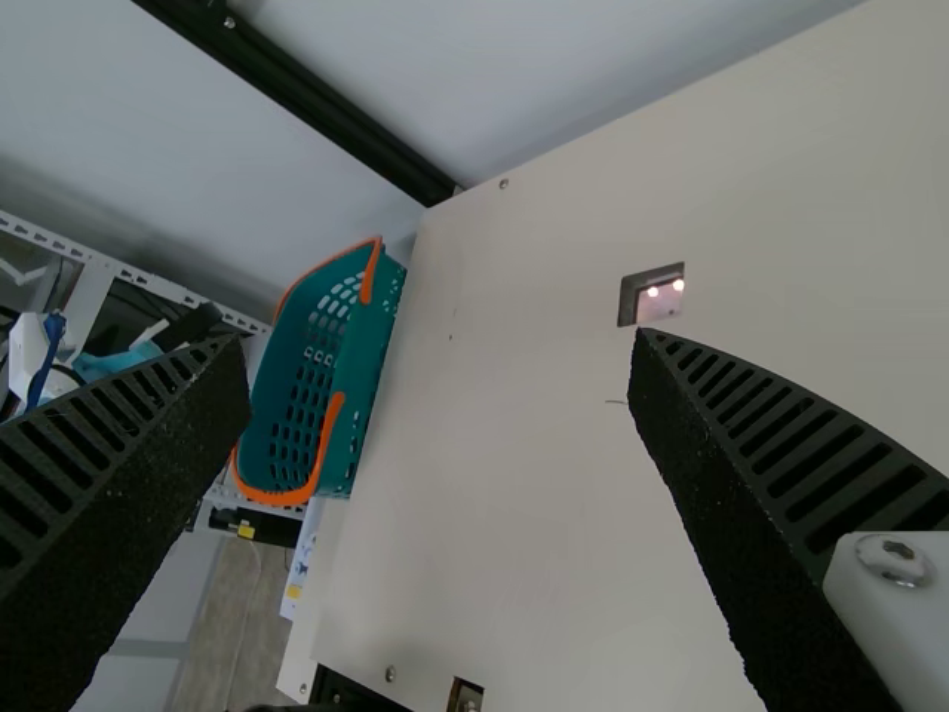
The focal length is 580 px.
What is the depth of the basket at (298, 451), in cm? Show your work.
Actual span ≈ 38.6 cm
Opposite edges: (282, 506), (350, 248)
Span in the image = √((350 - 282)² + (506 - 248)²) = 267 px
Depth = focal length × actual span / span in the image = 580 × 38.6 / 267 = 83.9 cm
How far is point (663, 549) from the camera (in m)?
0.41
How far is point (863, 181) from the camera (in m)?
0.40
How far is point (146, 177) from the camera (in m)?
1.01
